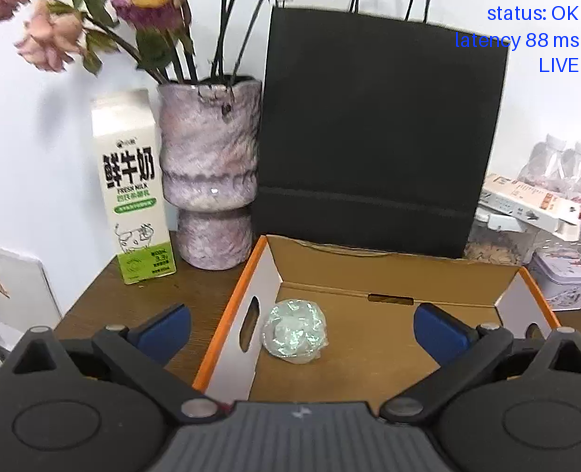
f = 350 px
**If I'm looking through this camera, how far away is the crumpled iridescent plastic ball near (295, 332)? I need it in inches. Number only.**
12.1

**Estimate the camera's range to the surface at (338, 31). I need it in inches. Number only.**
11.9

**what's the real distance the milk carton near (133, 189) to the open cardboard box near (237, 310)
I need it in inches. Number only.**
7.4

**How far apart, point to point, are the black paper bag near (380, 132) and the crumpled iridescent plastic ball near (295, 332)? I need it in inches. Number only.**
8.5

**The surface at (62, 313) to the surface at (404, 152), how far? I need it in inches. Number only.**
34.7

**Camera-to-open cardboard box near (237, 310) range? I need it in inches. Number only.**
11.9

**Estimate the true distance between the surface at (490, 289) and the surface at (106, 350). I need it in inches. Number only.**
17.2

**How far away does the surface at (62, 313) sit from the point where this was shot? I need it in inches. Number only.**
30.0

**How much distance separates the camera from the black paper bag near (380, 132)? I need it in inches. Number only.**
13.5

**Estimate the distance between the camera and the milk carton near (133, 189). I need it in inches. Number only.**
14.4

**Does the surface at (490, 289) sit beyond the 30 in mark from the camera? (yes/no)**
No.

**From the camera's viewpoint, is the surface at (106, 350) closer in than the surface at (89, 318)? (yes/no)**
Yes.

